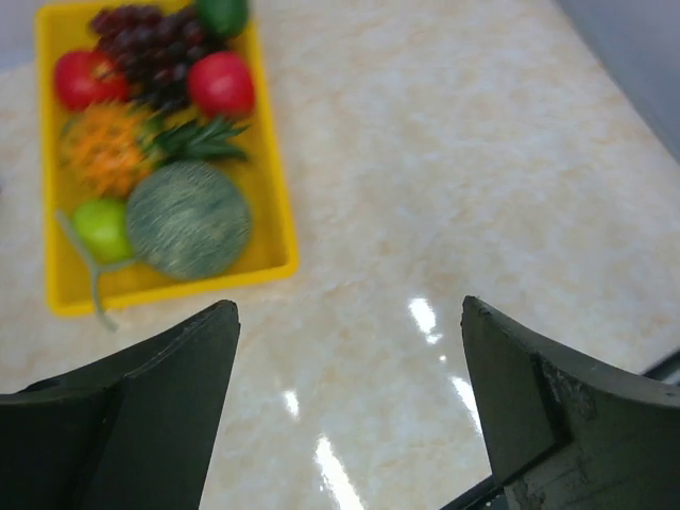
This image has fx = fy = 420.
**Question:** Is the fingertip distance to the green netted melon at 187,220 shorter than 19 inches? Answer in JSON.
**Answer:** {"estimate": true}

